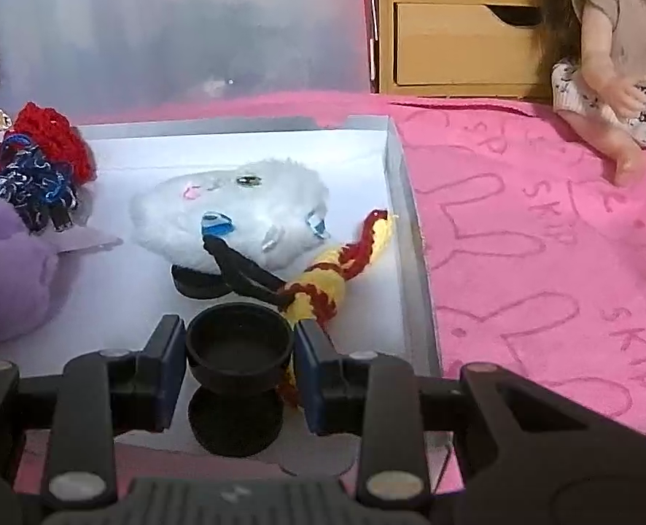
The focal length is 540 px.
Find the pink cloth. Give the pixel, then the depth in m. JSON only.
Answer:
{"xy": [536, 246], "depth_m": 0.270}

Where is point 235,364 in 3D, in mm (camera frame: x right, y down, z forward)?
(-22, 26, 137)

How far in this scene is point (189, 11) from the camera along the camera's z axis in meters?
0.365

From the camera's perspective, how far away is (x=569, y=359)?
0.211 m

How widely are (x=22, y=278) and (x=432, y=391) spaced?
0.604 ft

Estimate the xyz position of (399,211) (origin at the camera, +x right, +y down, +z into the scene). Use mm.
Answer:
(38, -24, 262)

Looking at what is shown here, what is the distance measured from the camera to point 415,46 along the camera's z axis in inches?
16.09

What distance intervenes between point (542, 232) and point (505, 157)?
81mm

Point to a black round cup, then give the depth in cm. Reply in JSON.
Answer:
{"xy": [239, 337], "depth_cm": 14.2}

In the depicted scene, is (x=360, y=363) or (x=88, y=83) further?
(x=88, y=83)

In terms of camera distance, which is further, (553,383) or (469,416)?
(553,383)

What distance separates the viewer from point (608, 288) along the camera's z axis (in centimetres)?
24.3

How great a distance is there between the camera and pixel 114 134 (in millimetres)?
319

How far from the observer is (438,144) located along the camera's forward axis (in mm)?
354

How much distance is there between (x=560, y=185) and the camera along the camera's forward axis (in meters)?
0.313

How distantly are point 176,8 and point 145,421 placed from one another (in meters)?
0.356

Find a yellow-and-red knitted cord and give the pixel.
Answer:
[340, 272]

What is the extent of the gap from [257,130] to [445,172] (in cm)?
11.8

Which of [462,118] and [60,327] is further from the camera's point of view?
[462,118]

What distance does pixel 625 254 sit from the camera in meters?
0.263
